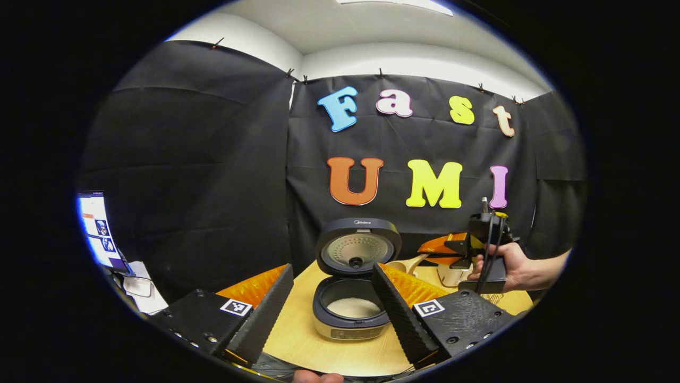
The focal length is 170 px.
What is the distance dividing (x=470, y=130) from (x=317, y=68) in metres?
1.208

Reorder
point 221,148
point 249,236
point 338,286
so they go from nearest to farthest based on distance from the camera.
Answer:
point 338,286, point 221,148, point 249,236

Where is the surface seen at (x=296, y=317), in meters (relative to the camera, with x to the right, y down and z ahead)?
(-0.127, 0.430, 0.370)

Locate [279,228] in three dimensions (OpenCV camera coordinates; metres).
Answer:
(-0.336, 0.231, 0.910)

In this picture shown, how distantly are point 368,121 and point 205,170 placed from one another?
2.893 feet

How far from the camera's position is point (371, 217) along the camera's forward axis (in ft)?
2.972

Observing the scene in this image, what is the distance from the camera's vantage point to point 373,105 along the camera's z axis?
2.896 ft

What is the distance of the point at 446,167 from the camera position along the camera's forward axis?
0.812 meters

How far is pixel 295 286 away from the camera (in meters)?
0.549

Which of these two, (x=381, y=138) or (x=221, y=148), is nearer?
(x=221, y=148)

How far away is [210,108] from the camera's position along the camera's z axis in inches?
18.87

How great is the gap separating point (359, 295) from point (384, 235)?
28.0cm

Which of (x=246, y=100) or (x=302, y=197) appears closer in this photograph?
(x=246, y=100)

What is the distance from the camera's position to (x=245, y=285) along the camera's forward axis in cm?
9.1

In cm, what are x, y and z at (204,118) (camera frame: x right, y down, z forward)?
(-55.7, -34.9, 47.5)

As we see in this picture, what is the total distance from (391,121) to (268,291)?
1.011 metres

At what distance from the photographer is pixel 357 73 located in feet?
2.999

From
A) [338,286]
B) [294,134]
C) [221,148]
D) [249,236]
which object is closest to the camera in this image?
[338,286]

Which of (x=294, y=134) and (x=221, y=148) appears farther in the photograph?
(x=294, y=134)

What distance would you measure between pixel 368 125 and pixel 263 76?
71.3 centimetres

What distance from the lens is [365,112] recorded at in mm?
896

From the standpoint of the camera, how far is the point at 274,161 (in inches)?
34.26

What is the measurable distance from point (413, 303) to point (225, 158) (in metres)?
0.802
